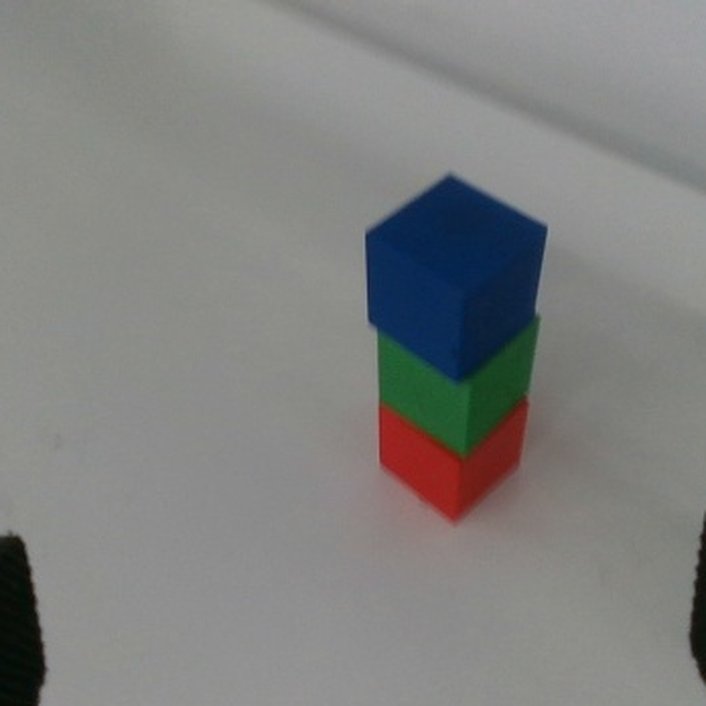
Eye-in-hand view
Are my finger tips less than 580 millimetres off from the green cube at (453, 408)? (yes/no)

yes

In the direction the gripper is pointing, how far off is the blue cube at (453, 250)? Report lengths in mm.

roughly 235 millimetres

Left of the end effector or right of it, where's the blue cube at (453, 250)?

right

